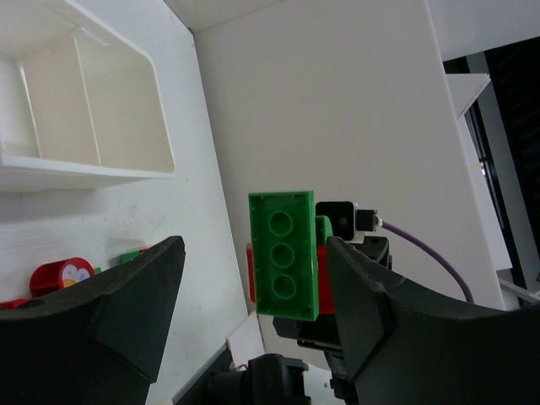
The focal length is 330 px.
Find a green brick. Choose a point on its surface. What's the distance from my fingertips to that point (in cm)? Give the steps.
Where the fingertips would meet: at (258, 243), depth ≈ 14.9 cm
Green brick: at (282, 217), depth ≈ 15.8 cm
Forward = object depth − fingertip depth = 15.8 − 14.9 = 0.9 cm
Right of the fingertips ≈ 1.1 cm
Down from the fingertips ≈ -1.1 cm
Distance = √(forward² + right² + down²) = √(0.9² + 1.1² + (-1.1)²) = 1.8 cm
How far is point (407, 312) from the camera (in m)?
0.064
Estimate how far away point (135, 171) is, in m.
0.291
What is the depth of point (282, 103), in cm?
79.5
